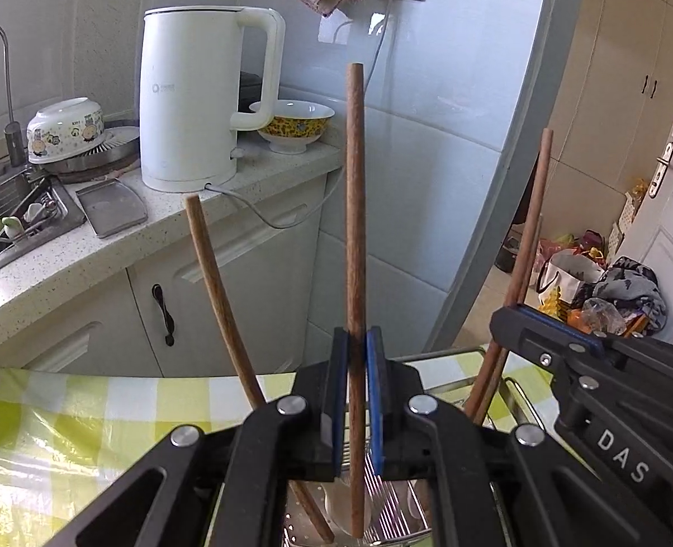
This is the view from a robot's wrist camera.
* **the spot at pixel (450, 132)–the yellow-patterned bowl at (295, 124) distance:** 262 millimetres
* **pixel of the white kettle:** (190, 98)
* **pixel of the small tray:** (110, 207)
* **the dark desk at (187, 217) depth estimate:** Can't see any dark desk
* **wooden chopstick (x, y):** (355, 198)
* **Euclidean the spot at pixel (187, 88)–the spot at pixel (260, 176):** 187 millimetres
